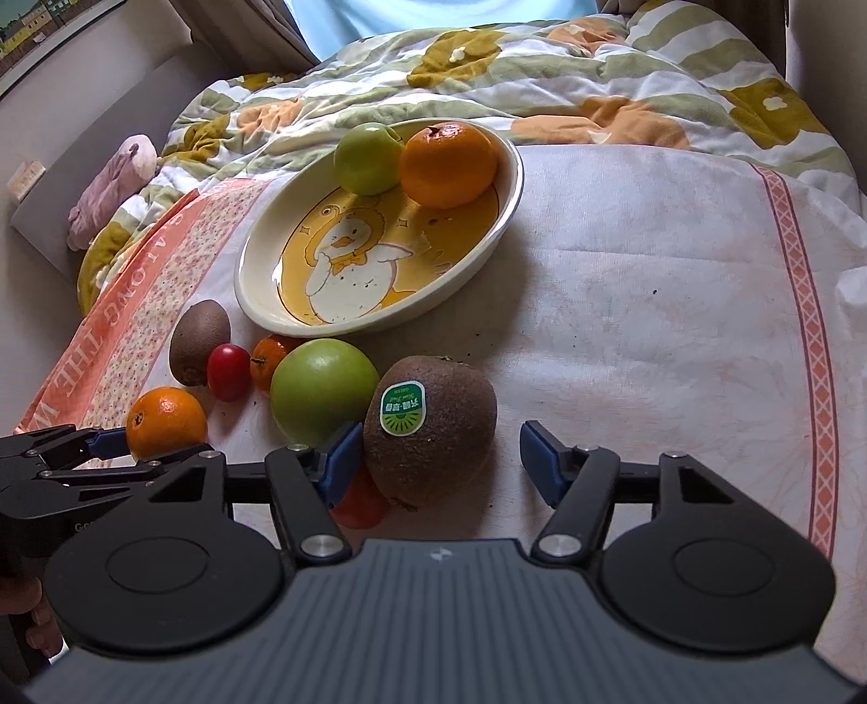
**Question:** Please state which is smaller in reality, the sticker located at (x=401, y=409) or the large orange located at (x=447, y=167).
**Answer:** The sticker.

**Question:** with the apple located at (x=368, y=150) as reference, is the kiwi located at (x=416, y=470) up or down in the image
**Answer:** Down.

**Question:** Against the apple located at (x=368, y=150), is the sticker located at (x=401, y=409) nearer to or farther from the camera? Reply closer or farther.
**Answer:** Closer.

